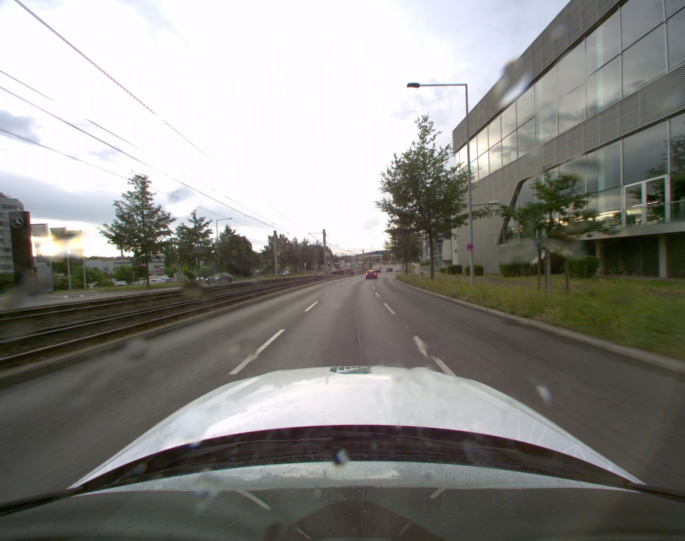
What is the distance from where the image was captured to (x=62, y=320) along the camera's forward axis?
798 centimetres

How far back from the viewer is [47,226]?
99.6 feet

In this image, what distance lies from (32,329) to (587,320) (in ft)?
46.1

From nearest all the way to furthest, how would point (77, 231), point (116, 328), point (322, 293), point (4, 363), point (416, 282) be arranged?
1. point (4, 363)
2. point (116, 328)
3. point (322, 293)
4. point (416, 282)
5. point (77, 231)

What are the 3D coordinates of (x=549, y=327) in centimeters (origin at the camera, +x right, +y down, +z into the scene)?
(486, 138, 615)

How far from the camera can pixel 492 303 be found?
9.17 meters

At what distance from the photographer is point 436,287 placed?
16.1m

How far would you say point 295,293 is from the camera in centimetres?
1746

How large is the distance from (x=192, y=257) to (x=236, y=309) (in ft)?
117

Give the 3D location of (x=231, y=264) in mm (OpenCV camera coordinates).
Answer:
(-22983, -814, 50779)

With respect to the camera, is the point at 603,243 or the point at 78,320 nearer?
the point at 78,320

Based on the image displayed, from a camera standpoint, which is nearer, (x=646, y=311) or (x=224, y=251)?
(x=646, y=311)

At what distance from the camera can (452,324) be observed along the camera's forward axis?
7.07 metres

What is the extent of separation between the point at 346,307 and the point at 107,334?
7263 millimetres

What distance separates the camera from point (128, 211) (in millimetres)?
29340

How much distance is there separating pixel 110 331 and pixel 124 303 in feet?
18.0

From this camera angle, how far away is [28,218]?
25.7 metres

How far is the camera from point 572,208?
24.1 ft

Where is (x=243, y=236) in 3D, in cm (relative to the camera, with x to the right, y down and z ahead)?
(-2541, -787, 6272)

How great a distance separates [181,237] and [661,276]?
49584mm

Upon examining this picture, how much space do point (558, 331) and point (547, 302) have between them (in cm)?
146

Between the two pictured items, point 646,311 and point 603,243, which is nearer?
point 646,311

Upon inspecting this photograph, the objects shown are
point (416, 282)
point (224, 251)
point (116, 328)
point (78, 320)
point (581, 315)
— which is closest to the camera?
point (581, 315)
